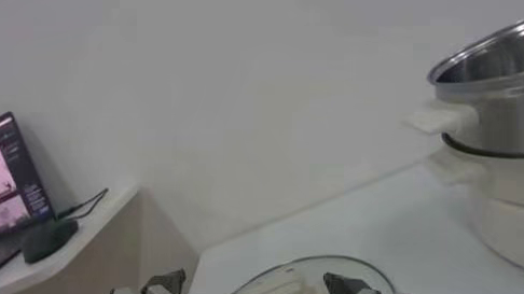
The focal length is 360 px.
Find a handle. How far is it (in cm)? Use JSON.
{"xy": [442, 116], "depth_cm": 34.5}
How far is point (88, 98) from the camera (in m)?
0.72
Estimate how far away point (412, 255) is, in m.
0.48
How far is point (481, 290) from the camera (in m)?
0.39
